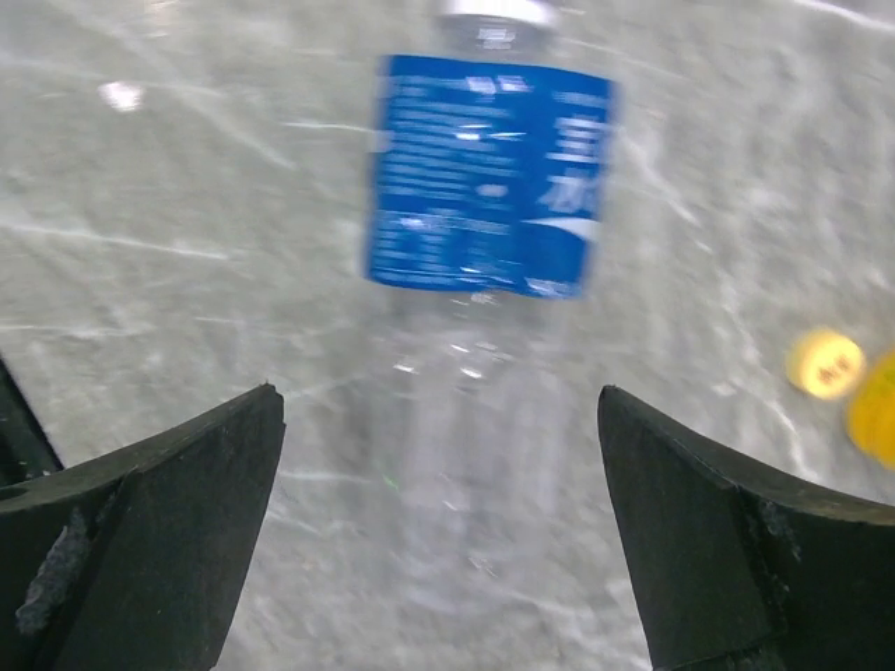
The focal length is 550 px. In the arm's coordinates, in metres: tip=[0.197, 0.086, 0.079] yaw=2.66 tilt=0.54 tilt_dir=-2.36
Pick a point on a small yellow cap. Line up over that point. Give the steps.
Small yellow cap: at (825, 364)
Where the gripper would land: (413, 317)
Offset right in the image ≈ 0.186 m
Offset up in the image ≈ -0.032 m
Image right, in the arm's axes = (cos(yaw), sin(yaw)) = (cos(2.66), sin(2.66)) = (-0.886, 0.463)
Image up, in the arm's axes = (-sin(yaw), cos(yaw)) = (-0.463, -0.886)
Move = offset right × image right + offset up × image up = 0.186 × (-0.886, 0.463) + (-0.032) × (-0.463, -0.886) = (-0.150, 0.114) m
New position = tip + move = (0.197, 0.086) + (-0.150, 0.114) = (0.047, 0.200) m
Length of the move = √((-0.150)² + 0.114²) = 0.188 m
Lined up before the move (within 0.02 m)? 0.188 ≥ 0.02, so no
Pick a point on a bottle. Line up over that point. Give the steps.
Bottle: at (470, 397)
Where the gripper would land: (413, 317)
Offset right in the image ≈ 0.023 m
Offset up in the image ≈ -0.038 m
Image right, in the arm's axes = (cos(yaw), sin(yaw)) = (cos(2.66), sin(2.66)) = (-0.886, 0.463)
Image up, in the arm's axes = (-sin(yaw), cos(yaw)) = (-0.463, -0.886)
Move = offset right × image right + offset up × image up = 0.023 × (-0.886, 0.463) + (-0.038) × (-0.463, -0.886) = (-0.003, 0.044) m
New position = tip + move = (0.197, 0.086) + (-0.003, 0.044) = (0.194, 0.130) m
Length of the move = √((-0.003)² + 0.044²) = 0.044 m
Lined up before the move (within 0.02 m)? 0.044 ≥ 0.02, so no
